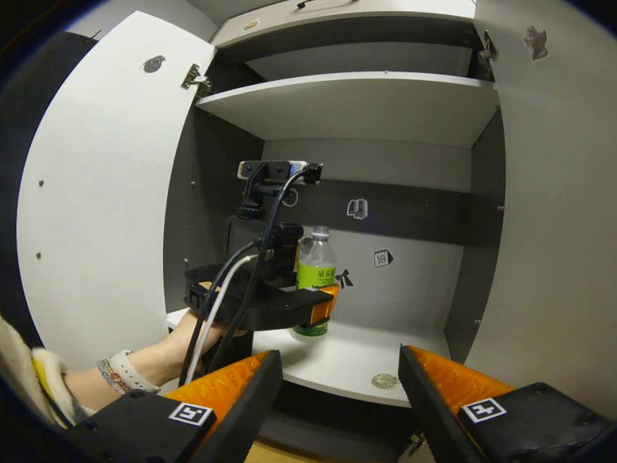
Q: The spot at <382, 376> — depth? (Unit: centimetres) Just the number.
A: 28
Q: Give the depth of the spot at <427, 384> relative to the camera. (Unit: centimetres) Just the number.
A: 9
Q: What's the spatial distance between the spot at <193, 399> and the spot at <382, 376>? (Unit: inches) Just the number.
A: 12
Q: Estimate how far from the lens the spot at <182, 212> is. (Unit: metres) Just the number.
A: 0.41
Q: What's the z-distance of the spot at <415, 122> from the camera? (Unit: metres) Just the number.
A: 0.36
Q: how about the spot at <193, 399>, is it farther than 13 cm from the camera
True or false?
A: false
